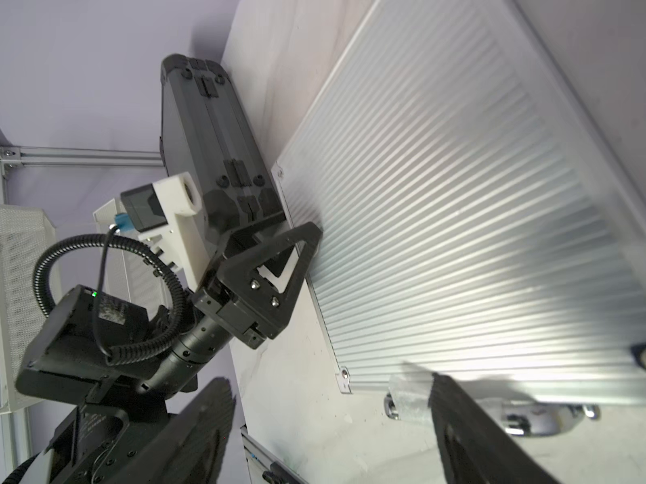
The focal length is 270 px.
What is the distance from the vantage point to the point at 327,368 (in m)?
0.355

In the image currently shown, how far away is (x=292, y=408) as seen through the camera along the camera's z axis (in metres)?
0.455

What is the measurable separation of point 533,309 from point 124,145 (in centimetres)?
86.9

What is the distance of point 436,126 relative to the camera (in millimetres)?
143

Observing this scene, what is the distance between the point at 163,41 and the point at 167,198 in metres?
0.430

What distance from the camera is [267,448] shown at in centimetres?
57.4

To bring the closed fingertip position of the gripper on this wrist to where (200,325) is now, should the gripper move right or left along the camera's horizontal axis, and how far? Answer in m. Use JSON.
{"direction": "left", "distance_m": 0.107}

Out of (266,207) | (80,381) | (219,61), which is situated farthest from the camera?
(219,61)

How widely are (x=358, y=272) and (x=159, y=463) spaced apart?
0.153 meters

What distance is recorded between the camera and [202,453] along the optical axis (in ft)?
0.258

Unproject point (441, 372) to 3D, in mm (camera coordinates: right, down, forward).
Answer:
(68, 70, 156)

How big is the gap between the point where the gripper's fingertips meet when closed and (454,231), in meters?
0.098

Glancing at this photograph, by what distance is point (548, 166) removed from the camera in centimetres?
11.1

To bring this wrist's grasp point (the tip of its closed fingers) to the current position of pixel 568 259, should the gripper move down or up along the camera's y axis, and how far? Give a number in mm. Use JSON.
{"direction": "up", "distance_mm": 43}

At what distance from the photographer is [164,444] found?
6.7cm

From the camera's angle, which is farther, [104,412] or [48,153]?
[48,153]

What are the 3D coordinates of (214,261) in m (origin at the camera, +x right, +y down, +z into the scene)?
(-0.095, 0.015, 0.241)

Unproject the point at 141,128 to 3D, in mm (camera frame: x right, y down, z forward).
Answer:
(-437, -255, 660)

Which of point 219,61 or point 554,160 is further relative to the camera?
point 219,61

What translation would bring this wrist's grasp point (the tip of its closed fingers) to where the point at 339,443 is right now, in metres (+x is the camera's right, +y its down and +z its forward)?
(0.019, 0.194, 0.259)

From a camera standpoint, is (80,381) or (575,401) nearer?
(575,401)

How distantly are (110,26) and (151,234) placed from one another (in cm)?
43.8

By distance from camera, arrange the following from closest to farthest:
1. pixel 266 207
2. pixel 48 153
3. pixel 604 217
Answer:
pixel 604 217
pixel 266 207
pixel 48 153

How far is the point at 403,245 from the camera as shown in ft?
0.548

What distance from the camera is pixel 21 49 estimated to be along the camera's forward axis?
1.434ft

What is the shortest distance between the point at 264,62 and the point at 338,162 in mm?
271
